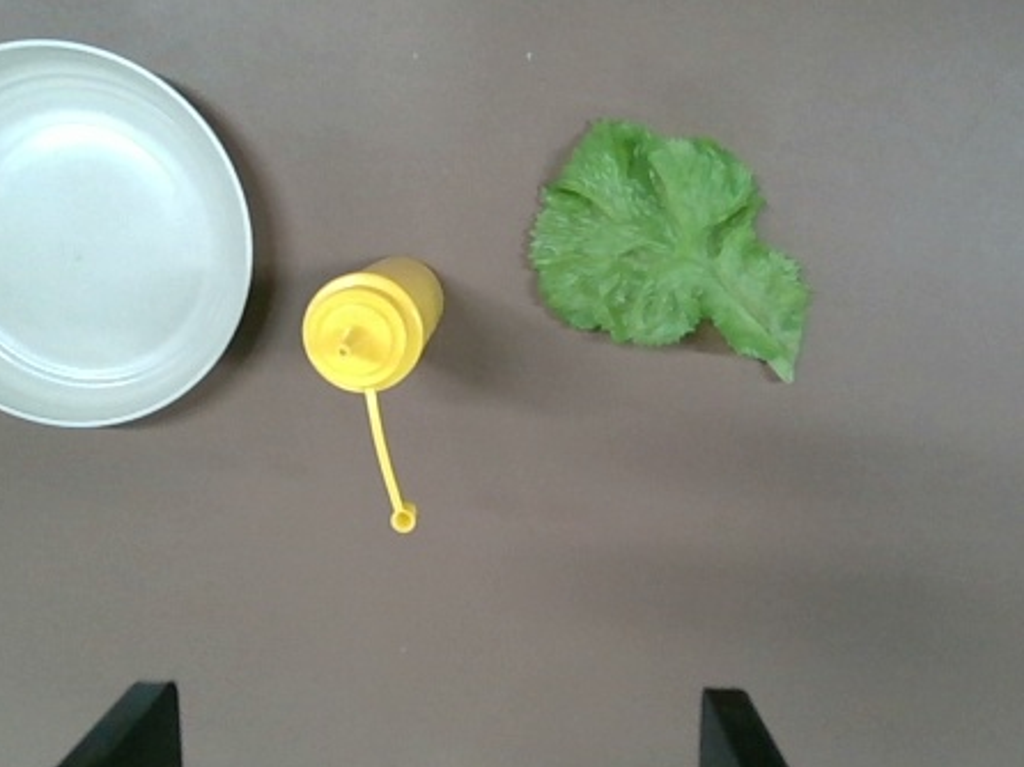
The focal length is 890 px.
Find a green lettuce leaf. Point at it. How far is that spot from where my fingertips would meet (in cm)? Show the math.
Where the fingertips would meet: pixel (447, 708), depth ≈ 16.4 cm
Green lettuce leaf: pixel (646, 249), depth ≈ 46.7 cm
Ahead = object depth − fingertip depth = 46.7 − 16.4 = 30.3 cm
Right of the fingertips ≈ 8.4 cm
Down from the fingertips ≈ -13.1 cm
Total distance = √(ahead² + right² + down²) = √(30.3² + 8.4² + (-13.1)²) = 34.1 cm
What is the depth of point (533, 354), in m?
0.493
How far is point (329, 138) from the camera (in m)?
0.470
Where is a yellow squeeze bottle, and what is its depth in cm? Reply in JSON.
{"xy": [370, 322], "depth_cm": 33.7}
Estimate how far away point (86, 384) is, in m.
0.486
